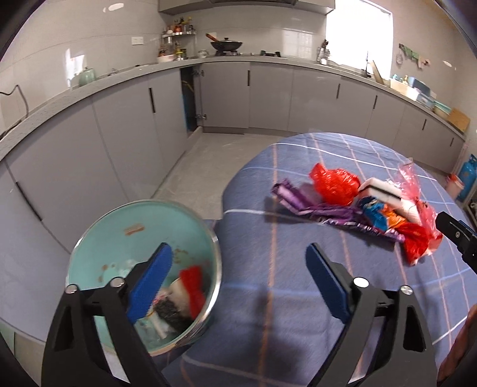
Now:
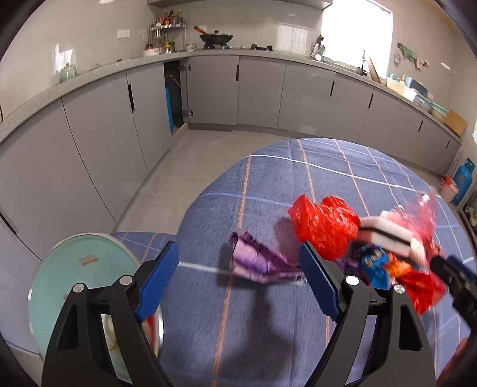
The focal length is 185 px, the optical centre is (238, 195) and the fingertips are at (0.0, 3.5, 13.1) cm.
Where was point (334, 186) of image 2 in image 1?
[341, 166]
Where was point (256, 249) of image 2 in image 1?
[292, 192]
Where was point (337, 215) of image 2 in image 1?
[342, 174]
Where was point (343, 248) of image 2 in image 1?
[349, 197]
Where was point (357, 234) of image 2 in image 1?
[359, 191]
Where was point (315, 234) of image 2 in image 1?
[328, 184]
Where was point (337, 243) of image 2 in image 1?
[344, 191]
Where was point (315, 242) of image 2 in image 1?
[329, 190]
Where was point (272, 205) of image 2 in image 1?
[296, 175]
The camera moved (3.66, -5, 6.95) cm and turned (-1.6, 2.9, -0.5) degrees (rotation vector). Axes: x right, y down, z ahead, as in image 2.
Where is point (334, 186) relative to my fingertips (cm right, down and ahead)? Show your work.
Same point in image 1: (341, 166)
Lens distortion: too large to triangulate
Depth ≈ 24.6 cm
Right of the camera ≈ 14.2 cm
Down from the camera ≈ -1.4 cm
Offset = (right, down, depth) - fingertips = (14.2, -1.4, 24.6) - (0.0, 3.5, 13.1) = (14.2, -4.9, 11.5) cm
Between the fingers? no
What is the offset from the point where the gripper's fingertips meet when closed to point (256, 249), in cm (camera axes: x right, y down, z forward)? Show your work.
Same point in image 1: (292, 192)
Lens distortion: small
Without the rotation = (292, 192) rotated by (1.6, -2.9, 0.5) degrees = (282, 187)
Shift in y = 187 - 249 = -62 px
Pixels from centre = 187 - 195 = -8 px
Depth = (focal length × move down - pixels from centre × move ahead) / shift = (185 × (-5) - (-8) × 6.95) / (-62) = (-925 - (-55.6)) / (-62) = -869.4 / (-62) = 14.0 cm
Right of the camera = (x - centre x) × depth / focal length = (256 - 238) × 14.0 / 185 = 1.4 cm
Down from the camera = (y - centre y) × depth / focal length = (249 - 195) × 14.0 / 185 = 4.1 cm
Offset = (right, down, depth) - fingertips = (1.4, 4.1, 14.0) - (0.0, 3.5, 13.1) = (1.4, 0.6, 0.9) cm
Between the fingers? maybe
